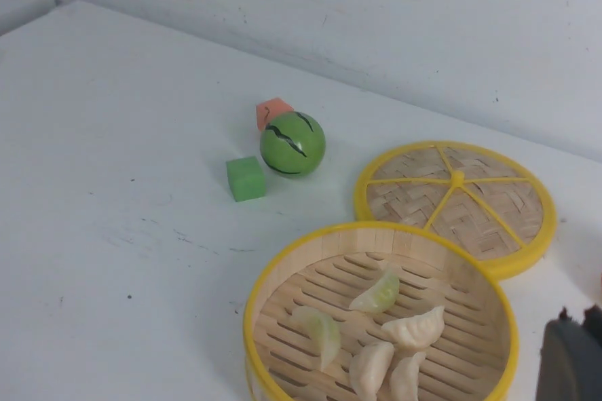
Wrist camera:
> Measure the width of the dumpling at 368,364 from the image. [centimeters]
It's about 3.1 cm across.
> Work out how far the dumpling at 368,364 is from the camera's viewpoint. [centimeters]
Looks like 48.0 cm.
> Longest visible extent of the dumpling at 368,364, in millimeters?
44 mm, roughly.
